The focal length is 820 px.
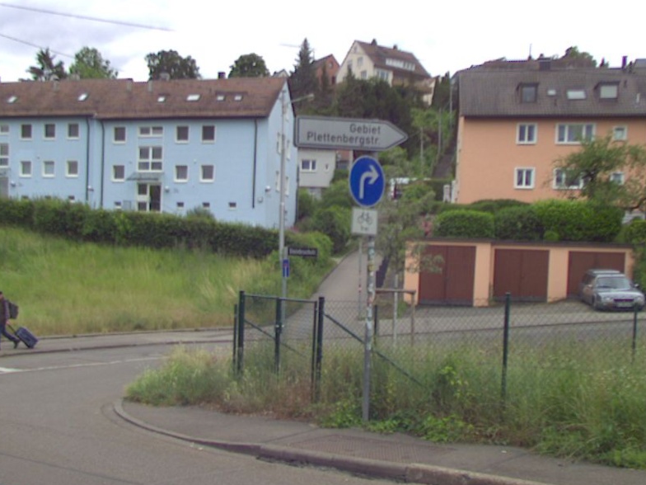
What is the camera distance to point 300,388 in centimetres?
1119

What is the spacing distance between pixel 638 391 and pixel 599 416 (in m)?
0.45

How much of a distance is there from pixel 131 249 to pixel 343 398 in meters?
35.5

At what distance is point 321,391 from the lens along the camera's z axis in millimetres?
10832

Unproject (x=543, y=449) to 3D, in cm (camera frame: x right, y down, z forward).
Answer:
(221, 204, 843)

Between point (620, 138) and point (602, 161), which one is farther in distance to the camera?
point (620, 138)

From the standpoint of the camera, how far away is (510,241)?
37.7m

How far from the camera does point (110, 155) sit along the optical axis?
59.4m

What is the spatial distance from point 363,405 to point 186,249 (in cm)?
3575

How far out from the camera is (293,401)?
434 inches

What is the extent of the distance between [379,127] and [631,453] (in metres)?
4.56

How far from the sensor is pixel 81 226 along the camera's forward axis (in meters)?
46.5

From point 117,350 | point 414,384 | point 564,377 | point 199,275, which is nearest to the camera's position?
point 564,377

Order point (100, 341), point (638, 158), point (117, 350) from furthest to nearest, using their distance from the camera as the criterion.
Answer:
point (638, 158), point (100, 341), point (117, 350)

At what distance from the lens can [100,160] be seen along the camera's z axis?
195ft

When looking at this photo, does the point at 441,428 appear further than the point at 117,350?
No

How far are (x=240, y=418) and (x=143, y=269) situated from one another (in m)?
28.8

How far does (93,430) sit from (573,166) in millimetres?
40584

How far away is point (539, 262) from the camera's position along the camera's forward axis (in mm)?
37436

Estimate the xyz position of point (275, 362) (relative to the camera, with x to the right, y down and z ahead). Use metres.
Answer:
(-0.74, 1.78, 12.46)

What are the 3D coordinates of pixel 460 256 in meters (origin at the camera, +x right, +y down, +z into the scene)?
(5.79, 0.60, 36.01)

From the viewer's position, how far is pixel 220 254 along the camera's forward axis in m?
44.7
